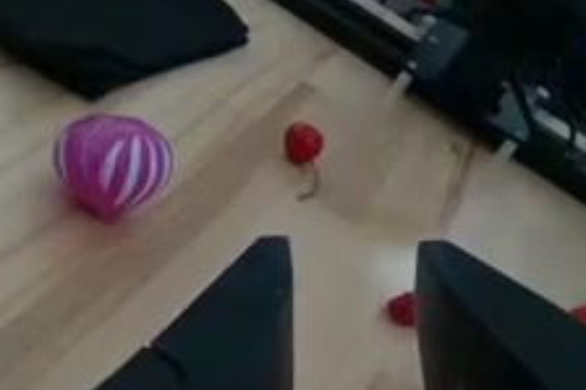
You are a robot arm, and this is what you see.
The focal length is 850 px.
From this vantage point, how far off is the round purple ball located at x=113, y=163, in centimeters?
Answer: 37.9 centimeters.
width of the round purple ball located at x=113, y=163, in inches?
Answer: 2.0 inches.
